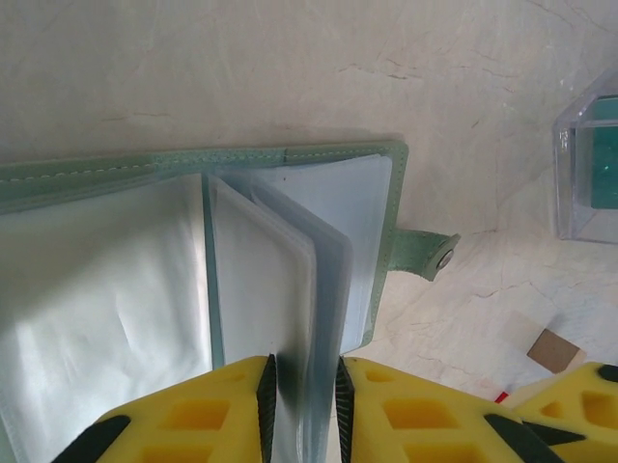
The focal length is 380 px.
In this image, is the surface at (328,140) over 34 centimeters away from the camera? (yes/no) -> No.
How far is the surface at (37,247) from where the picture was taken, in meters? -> 0.10
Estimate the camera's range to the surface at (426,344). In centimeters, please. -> 24
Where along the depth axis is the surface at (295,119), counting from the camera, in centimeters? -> 13
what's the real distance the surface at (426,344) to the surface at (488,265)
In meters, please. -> 0.06
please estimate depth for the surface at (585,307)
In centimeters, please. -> 37
